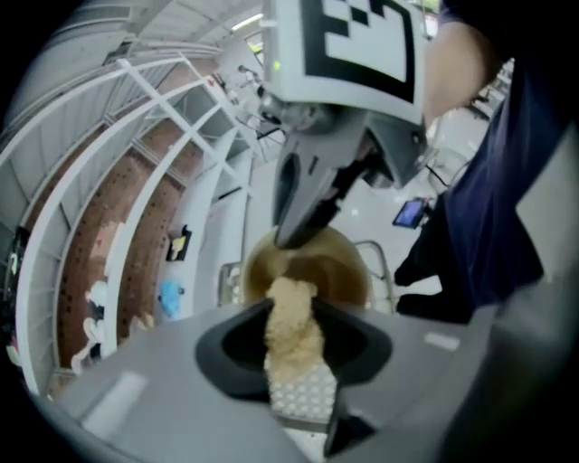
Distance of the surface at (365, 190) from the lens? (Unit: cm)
Roughly 107.3 cm from the viewpoint.
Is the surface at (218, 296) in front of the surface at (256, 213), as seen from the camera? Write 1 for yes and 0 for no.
1
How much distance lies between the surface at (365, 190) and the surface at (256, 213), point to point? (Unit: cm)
Around 108.9 cm.
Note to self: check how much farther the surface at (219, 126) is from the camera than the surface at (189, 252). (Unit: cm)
The surface at (219, 126) is farther by 77.6 cm.
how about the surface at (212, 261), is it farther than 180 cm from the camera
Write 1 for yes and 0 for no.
0
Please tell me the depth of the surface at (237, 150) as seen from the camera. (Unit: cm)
It's roughly 185.9 cm from the lens.
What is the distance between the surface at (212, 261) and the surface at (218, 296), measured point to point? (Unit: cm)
About 84.3 cm apart.
